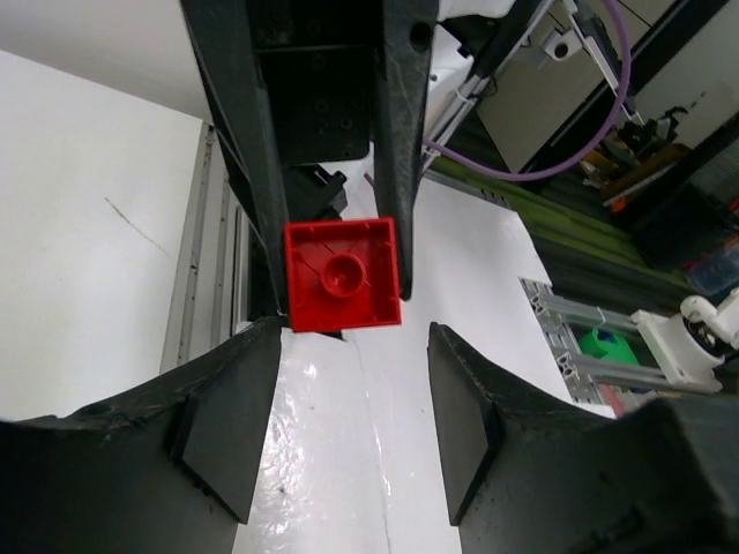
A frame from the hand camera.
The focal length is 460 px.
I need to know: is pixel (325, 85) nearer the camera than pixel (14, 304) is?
yes
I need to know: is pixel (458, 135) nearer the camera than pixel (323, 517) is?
no
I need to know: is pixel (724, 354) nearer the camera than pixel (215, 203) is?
no
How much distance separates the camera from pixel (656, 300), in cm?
358.1
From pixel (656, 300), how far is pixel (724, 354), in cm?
324.3
